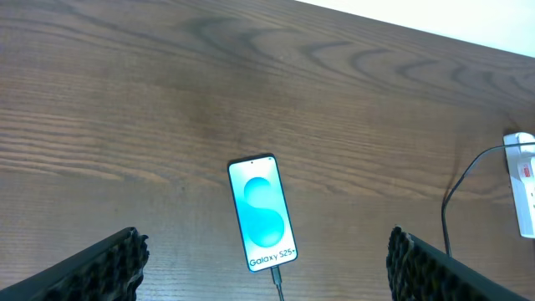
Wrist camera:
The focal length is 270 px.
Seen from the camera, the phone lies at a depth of 0.389 m.
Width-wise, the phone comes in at 0.073 m.
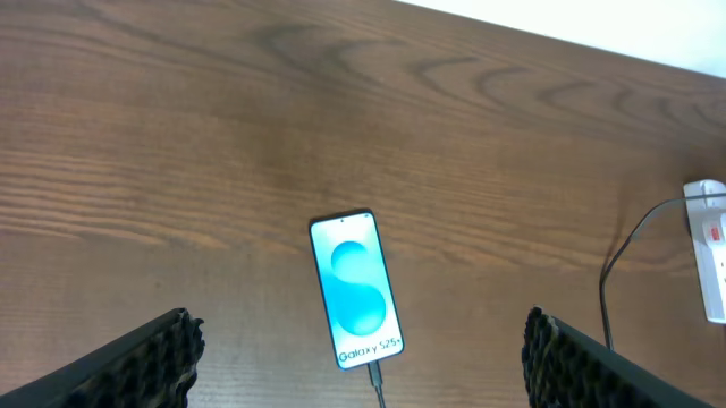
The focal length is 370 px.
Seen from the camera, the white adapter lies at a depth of 0.528 m.
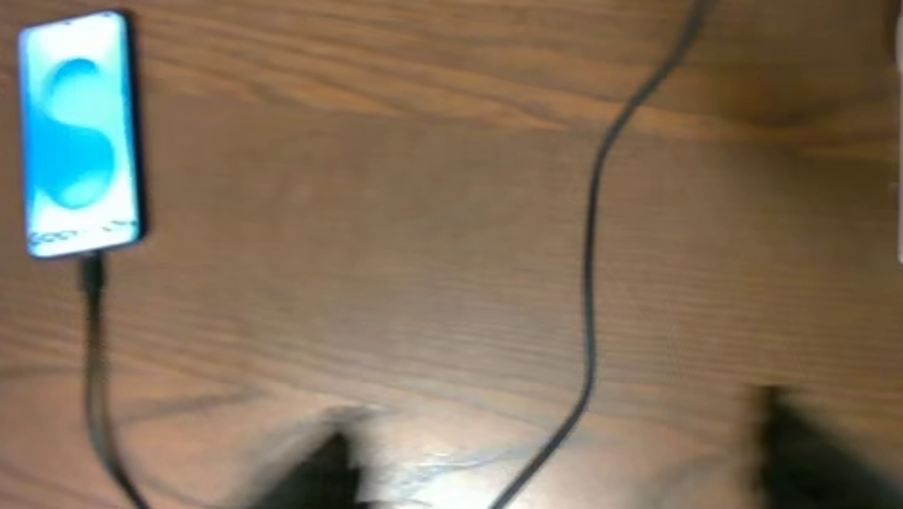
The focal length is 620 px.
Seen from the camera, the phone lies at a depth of 0.399 m.
